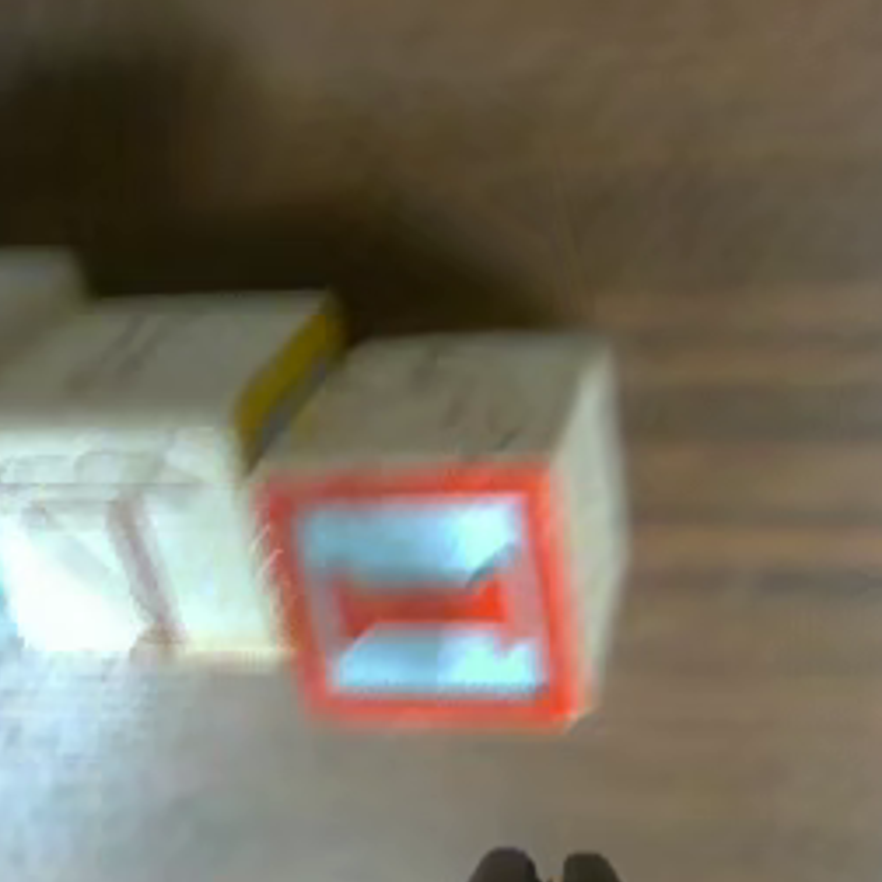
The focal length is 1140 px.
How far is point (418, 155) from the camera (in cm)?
11.9
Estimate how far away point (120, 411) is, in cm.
10.8
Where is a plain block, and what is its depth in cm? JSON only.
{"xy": [117, 428], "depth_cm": 10.7}
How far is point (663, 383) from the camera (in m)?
0.13
